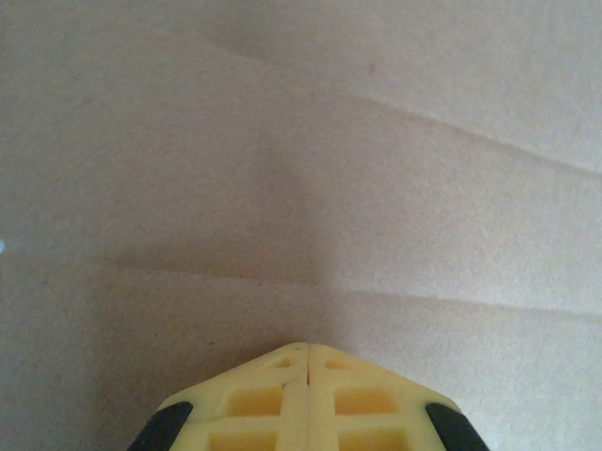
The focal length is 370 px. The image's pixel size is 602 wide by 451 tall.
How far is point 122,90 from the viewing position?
0.079 meters

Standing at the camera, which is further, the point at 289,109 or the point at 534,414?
the point at 534,414

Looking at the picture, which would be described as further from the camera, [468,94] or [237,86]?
[468,94]

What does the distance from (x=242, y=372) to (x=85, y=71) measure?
0.229ft

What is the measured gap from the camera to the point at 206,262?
0.285 feet

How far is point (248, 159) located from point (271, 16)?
0.035 m

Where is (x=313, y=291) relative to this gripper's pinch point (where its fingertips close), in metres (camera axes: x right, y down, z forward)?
(0.002, -0.017, 0.004)

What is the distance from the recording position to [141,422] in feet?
0.276

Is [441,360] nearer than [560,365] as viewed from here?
Yes

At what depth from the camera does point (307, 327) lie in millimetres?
97

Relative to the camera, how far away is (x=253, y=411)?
73mm

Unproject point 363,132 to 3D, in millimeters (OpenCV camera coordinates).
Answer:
(17, -26, 100)

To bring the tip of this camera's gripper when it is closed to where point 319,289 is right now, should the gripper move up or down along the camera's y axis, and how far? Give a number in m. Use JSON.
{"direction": "up", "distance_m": 0.018}

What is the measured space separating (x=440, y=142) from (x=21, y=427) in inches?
4.86

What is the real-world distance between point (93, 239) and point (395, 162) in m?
0.078

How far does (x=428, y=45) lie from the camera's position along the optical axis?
106 mm

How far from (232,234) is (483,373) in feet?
0.310

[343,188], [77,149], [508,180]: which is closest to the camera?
[77,149]

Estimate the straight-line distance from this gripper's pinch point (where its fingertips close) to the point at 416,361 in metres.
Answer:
0.038

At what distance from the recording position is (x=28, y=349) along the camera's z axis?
0.075m

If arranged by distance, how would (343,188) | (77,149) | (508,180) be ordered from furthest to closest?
(508,180), (343,188), (77,149)

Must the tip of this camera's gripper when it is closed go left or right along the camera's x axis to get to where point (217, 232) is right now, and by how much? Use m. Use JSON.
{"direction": "left", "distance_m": 0.021}

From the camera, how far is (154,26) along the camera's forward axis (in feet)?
0.264

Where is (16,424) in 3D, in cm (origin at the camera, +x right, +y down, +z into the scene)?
(-5.7, 4.0, 7.5)

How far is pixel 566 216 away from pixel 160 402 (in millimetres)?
143

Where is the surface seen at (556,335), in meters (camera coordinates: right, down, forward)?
(0.093, 0.039, 0.133)

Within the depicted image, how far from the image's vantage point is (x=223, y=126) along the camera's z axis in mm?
87
